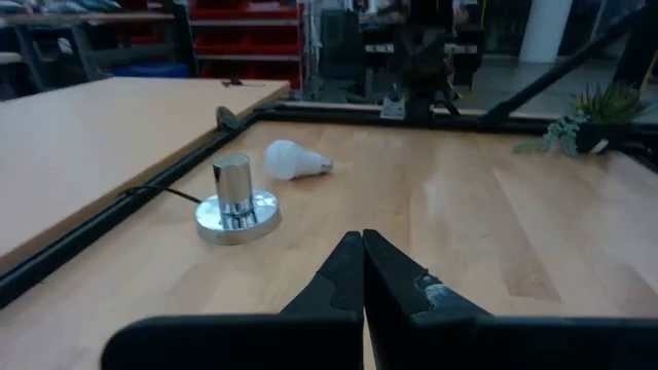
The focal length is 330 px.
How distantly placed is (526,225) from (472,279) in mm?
135

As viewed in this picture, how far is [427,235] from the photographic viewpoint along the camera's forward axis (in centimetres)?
37.9

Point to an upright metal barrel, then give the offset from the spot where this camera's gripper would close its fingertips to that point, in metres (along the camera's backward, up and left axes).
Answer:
(233, 185), offset (-0.267, 0.022, 0.120)

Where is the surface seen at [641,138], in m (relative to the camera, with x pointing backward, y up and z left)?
(-0.606, 0.092, -0.570)

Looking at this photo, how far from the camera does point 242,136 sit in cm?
68.4

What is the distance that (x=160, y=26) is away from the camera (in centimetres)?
347.7

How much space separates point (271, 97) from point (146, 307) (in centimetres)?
84.2

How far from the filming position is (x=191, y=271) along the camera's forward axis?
32.6 centimetres

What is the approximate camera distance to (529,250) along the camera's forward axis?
356mm

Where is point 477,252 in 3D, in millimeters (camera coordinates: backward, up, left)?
(-353, -68, -156)

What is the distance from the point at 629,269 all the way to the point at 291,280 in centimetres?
33.6

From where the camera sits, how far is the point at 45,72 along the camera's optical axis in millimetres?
3142

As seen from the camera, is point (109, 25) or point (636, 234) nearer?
point (636, 234)

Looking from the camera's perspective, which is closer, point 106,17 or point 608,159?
point 608,159

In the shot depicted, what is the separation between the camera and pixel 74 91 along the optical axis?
1.06 meters

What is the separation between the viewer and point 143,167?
531 mm

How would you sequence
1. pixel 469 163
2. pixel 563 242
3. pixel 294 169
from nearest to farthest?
pixel 563 242
pixel 294 169
pixel 469 163

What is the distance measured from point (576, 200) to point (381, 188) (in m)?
0.26
